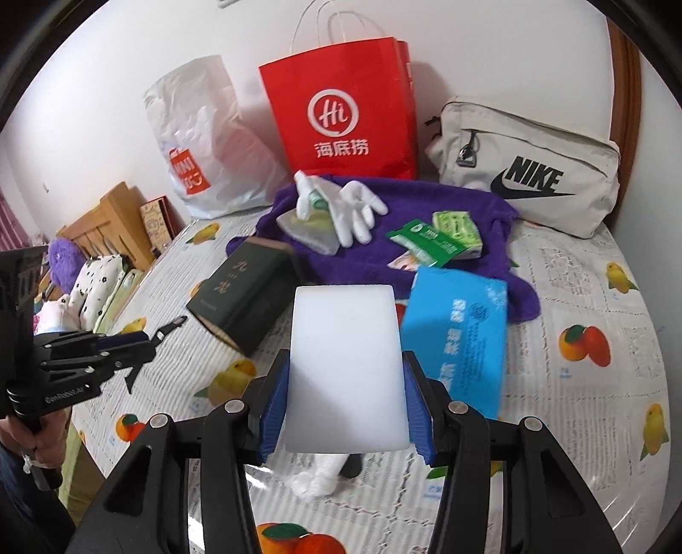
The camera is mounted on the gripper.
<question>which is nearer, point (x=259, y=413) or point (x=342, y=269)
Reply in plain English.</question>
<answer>Point (x=259, y=413), it seems.</answer>
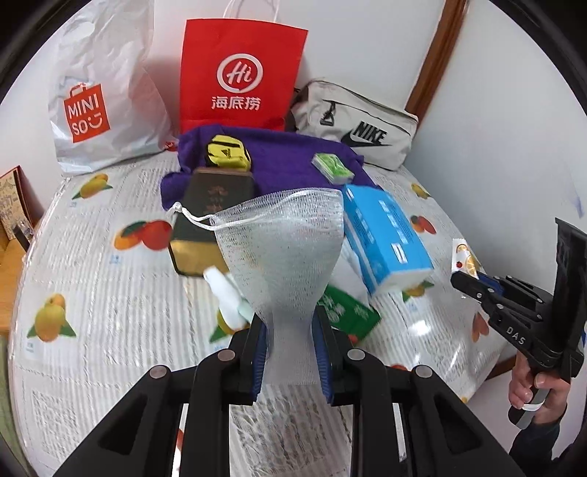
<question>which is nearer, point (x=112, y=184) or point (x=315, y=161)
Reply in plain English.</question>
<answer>Point (x=112, y=184), it seems.</answer>
